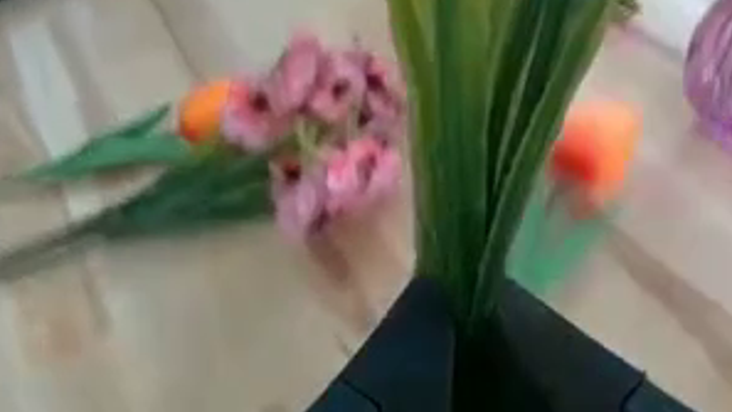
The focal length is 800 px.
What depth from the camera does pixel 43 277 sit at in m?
0.420

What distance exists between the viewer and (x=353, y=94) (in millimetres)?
368

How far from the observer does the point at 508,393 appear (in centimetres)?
8.6

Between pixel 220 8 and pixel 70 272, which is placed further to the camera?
pixel 220 8

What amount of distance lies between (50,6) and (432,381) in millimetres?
577

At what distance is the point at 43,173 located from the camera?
468mm

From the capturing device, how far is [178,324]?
1.253ft

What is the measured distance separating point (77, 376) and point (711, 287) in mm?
284

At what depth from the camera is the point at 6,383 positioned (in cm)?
38.5

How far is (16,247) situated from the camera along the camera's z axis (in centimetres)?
43.6

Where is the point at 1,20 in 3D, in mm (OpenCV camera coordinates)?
(-261, -133, 583)

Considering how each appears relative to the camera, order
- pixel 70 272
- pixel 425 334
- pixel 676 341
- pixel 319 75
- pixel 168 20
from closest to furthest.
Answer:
1. pixel 425 334
2. pixel 676 341
3. pixel 319 75
4. pixel 70 272
5. pixel 168 20

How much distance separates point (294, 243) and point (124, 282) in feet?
0.287

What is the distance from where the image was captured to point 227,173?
1.331ft

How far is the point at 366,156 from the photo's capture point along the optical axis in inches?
13.51

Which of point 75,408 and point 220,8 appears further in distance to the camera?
point 220,8

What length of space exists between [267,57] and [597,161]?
223 mm

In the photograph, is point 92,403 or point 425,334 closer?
point 425,334

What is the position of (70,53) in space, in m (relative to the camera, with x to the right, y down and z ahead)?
(-0.196, -0.102, 0.538)

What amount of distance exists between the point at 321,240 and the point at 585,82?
0.160 m

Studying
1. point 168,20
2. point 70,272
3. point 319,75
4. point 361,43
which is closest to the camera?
point 319,75

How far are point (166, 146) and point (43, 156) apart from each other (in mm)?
85

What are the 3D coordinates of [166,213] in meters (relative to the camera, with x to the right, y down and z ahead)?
(-0.101, 0.003, 0.414)
